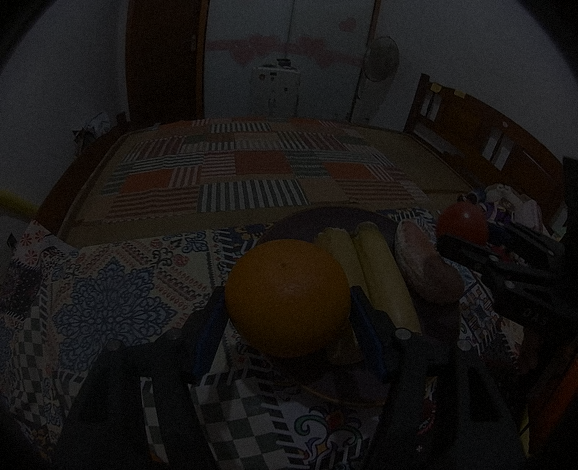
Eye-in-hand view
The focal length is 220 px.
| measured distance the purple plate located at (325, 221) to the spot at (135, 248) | 0.206 m |
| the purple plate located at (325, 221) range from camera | 0.225 m |
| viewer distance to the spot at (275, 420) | 0.108 m |
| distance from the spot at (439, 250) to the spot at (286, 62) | 1.782 m |
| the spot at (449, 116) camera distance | 0.999 m |
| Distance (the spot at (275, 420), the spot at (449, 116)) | 1.625 m |
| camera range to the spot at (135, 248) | 0.196 m |
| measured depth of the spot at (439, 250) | 0.138 m |
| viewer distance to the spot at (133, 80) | 1.516 m |
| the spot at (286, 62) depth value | 1.330 m |
